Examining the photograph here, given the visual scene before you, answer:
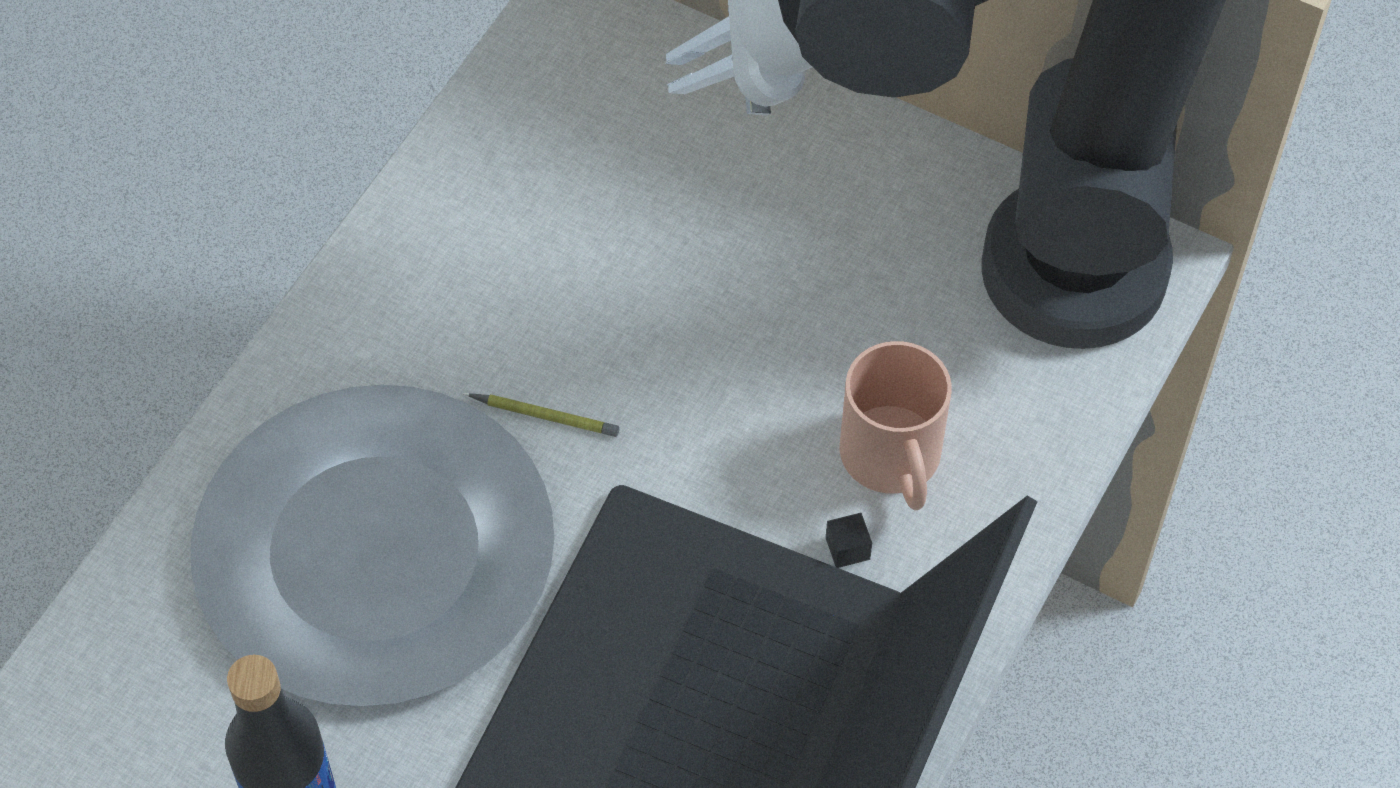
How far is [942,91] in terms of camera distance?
2.09 m

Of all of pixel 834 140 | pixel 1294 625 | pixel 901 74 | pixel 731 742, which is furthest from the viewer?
pixel 1294 625

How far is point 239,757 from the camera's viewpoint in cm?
166.7

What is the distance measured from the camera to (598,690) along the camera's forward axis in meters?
1.84

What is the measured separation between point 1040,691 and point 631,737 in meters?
0.80

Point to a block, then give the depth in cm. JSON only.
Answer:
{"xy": [848, 540], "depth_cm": 189.1}

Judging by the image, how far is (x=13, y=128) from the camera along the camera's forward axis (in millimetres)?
2866

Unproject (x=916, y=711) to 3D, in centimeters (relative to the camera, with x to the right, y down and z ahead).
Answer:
(13.5, 19.8, 166.6)

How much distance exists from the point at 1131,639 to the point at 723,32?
3.130 ft

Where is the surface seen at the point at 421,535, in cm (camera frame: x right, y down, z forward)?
(-20.0, 10.2, 191.6)

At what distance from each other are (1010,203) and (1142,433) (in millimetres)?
376

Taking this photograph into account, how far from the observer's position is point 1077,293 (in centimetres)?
198.9

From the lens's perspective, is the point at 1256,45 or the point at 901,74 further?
the point at 1256,45

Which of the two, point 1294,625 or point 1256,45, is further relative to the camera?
point 1294,625

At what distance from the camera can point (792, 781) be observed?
5.941 ft

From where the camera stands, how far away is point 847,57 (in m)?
1.67

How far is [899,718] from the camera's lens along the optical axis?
1.70 metres

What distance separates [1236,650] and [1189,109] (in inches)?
30.09

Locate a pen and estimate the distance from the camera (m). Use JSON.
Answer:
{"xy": [547, 414], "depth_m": 1.964}
